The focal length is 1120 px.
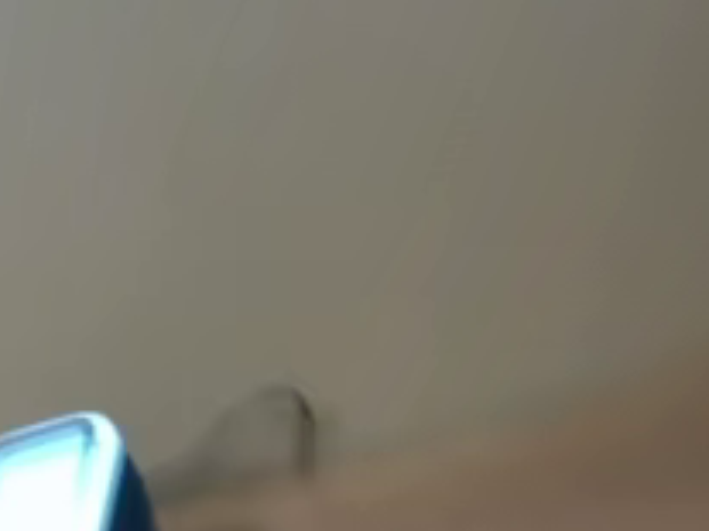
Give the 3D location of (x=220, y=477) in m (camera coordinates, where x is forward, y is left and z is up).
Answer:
(0.669, 0.082, -0.130)

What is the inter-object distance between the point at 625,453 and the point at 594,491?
0.034 meters

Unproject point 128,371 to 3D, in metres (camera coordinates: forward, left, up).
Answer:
(0.653, 0.134, -0.063)

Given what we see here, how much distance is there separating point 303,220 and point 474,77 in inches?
4.71

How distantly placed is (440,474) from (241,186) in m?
0.191

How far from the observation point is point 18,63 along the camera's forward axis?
604 millimetres

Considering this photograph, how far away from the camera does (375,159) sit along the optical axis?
23.92 inches

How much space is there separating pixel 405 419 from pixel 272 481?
88 millimetres

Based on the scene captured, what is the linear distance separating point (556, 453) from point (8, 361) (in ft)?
1.066

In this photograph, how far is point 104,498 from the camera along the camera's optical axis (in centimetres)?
53.7

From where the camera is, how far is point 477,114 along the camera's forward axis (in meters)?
0.596

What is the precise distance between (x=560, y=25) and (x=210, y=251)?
0.729 feet

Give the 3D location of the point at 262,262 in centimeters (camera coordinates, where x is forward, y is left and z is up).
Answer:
(62.8, 5.2, 0.1)

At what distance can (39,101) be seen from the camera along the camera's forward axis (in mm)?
610

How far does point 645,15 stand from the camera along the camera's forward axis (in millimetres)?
576

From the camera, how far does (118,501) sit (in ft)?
1.815

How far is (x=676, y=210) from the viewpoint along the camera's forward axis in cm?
60.4

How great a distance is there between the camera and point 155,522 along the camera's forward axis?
0.604 m
